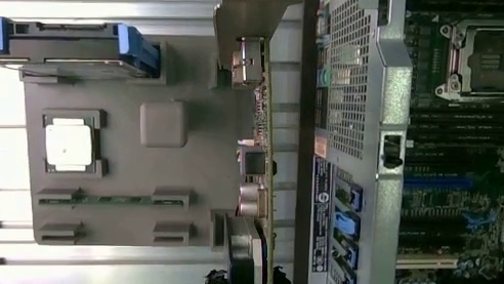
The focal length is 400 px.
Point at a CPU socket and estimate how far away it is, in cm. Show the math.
Location: (492, 61)
Opposite edges: (490, 102), (492, 21)
Apparent span = sqrt((492 - 490)^2 + (102 - 21)^2) = 81 px
Actual span: about 7.5 cm
Depth = focal length * actual span / apparent span = 400 * 7.5 / 81 = 37.0 cm
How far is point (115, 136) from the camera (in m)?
0.392
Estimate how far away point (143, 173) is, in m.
0.399
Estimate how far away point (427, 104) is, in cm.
38.3
